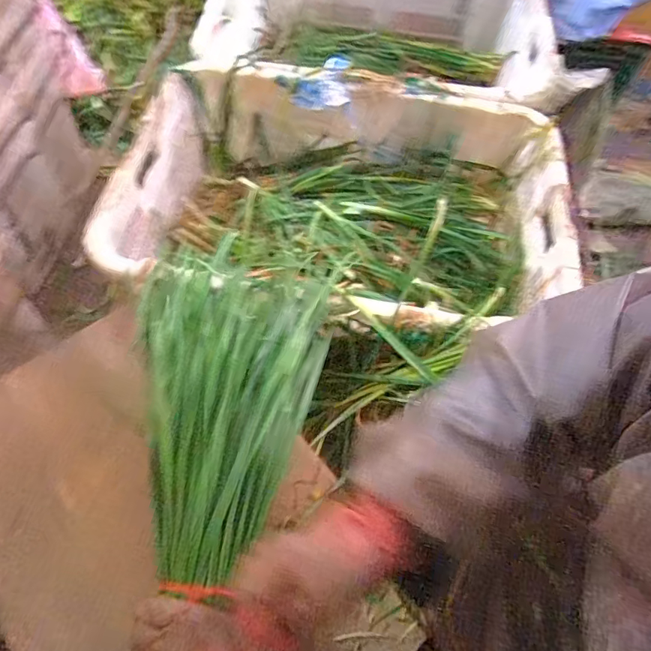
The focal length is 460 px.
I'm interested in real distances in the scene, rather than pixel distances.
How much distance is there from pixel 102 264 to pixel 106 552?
13.51 inches

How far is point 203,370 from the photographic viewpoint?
17.35 inches

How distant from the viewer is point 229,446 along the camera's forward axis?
0.419 meters

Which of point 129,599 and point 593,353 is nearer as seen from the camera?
point 593,353

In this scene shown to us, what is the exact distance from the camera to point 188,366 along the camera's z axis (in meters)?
0.441

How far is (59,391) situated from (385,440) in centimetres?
38.3

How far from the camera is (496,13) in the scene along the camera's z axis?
1099 millimetres

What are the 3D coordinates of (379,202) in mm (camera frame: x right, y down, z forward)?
(93, -214, 808)

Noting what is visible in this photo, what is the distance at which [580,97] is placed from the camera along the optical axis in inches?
32.05

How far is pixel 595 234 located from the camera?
1105 mm

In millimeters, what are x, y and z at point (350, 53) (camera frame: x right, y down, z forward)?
(60, -647, 1104)

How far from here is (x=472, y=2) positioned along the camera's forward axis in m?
1.093

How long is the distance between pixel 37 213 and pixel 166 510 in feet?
2.821

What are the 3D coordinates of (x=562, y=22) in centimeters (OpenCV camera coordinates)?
(54.3, -69.7, 106.5)

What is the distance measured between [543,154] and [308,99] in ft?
1.294

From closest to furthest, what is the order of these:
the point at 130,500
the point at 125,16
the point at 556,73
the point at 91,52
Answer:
1. the point at 130,500
2. the point at 556,73
3. the point at 91,52
4. the point at 125,16

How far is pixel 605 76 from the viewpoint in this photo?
0.809 metres

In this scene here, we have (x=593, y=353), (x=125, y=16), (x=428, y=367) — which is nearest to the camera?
(x=593, y=353)

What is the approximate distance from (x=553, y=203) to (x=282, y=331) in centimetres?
49.5

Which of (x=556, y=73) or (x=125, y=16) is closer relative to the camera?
(x=556, y=73)

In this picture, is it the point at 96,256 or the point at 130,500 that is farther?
the point at 96,256

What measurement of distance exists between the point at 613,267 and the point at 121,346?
1081mm

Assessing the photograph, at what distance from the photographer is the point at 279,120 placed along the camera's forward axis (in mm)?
872
